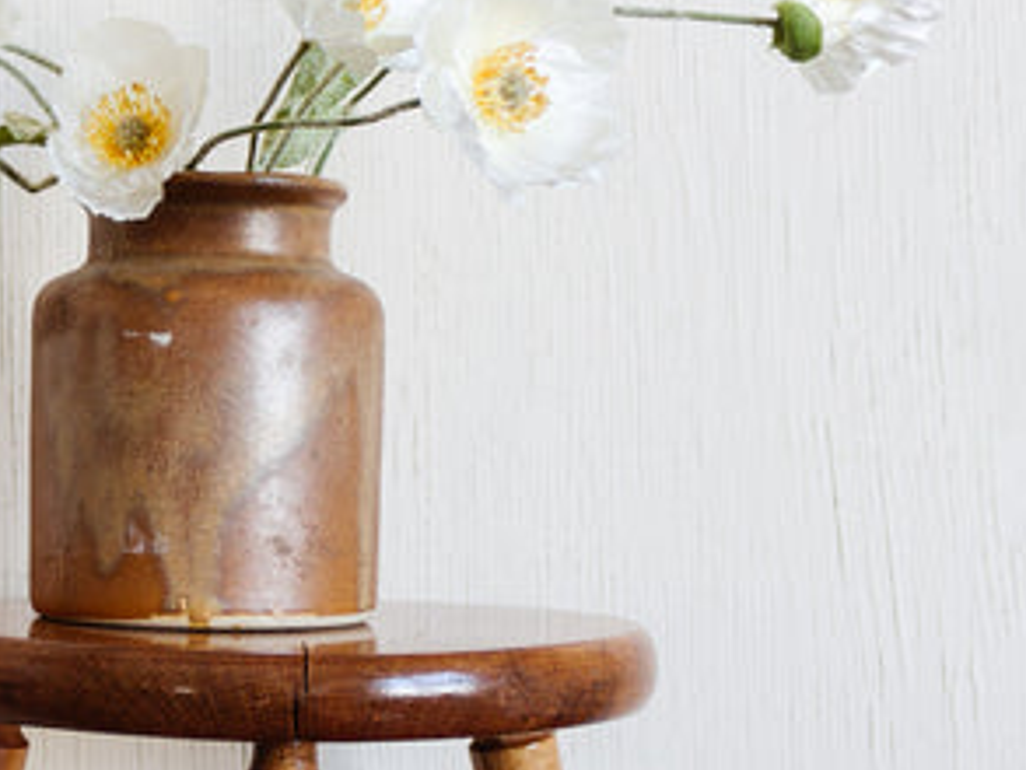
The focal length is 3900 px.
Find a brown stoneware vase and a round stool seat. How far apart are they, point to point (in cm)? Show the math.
Brown stoneware vase: pixel (208, 418), depth ≈ 98.8 cm
Round stool seat: pixel (264, 673), depth ≈ 93.2 cm
Offset in the image plane ≈ 6.4 cm
Depth offset = 98.8 - 93.2 = 5.6 cm
Straight-line distance = √(offset in the image plane² + depth offset²) = √(6.4² + 5.6²) = 8.5 cm
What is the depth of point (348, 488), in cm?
101.0
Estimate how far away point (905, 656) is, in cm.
117.9
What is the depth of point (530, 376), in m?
1.174
